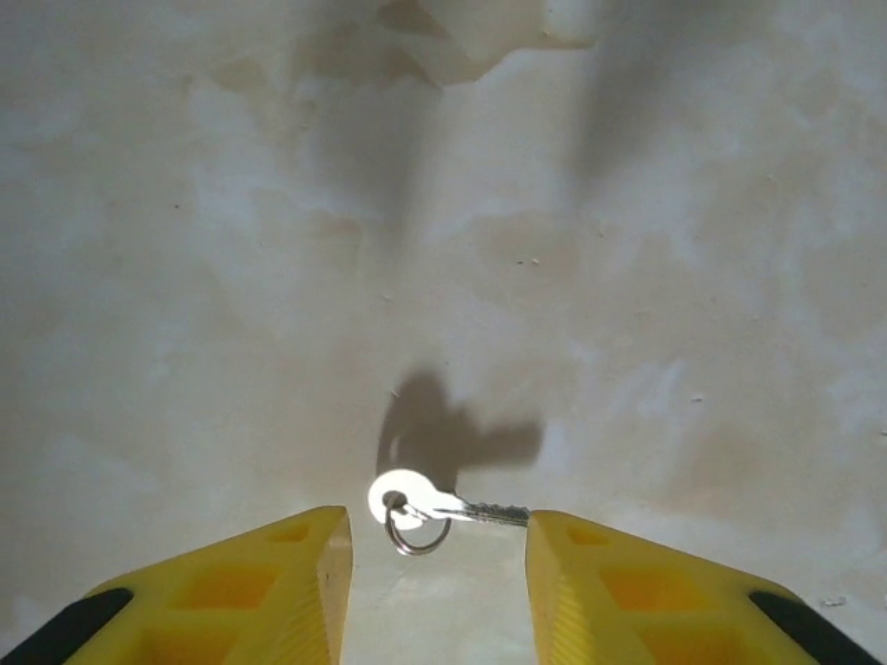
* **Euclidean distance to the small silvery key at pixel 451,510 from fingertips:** 25 millimeters
